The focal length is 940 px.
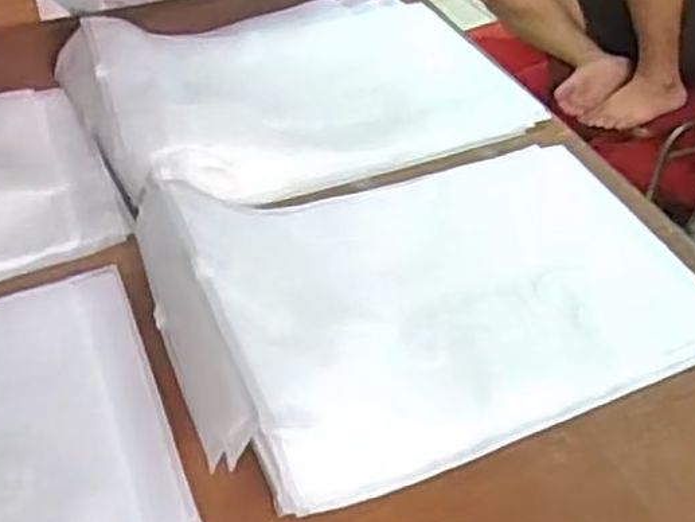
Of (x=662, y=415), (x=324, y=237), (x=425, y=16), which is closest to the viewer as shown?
(x=662, y=415)

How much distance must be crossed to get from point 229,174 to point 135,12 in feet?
0.80

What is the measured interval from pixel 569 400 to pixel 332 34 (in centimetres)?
36.7

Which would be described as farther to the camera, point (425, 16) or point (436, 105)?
point (425, 16)

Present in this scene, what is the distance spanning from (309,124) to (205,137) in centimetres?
7.2

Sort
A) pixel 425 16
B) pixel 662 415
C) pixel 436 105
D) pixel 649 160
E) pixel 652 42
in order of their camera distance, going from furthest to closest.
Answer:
1. pixel 649 160
2. pixel 652 42
3. pixel 425 16
4. pixel 436 105
5. pixel 662 415

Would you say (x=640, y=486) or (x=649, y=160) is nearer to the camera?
(x=640, y=486)

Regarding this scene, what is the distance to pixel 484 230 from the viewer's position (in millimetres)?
523

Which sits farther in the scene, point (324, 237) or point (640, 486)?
point (324, 237)

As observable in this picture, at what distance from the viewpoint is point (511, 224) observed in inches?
20.79

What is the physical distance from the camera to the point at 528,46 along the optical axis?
2.40 metres

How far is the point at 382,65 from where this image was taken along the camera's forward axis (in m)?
0.66

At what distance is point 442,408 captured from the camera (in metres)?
0.43

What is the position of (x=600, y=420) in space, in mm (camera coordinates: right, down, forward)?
(118, 74, 439)

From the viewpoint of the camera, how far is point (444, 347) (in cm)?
46.0

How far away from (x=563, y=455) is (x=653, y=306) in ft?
0.34

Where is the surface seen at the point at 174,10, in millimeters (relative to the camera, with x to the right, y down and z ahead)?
(-138, -199, 745)

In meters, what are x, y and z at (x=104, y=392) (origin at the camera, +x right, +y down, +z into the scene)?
(-0.114, 0.061, 0.444)

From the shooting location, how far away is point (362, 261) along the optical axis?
1.613 ft

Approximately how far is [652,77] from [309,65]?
1.58m

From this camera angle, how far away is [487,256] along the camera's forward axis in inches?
20.05

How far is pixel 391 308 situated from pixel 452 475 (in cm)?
9.6

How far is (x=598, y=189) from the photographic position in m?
0.55
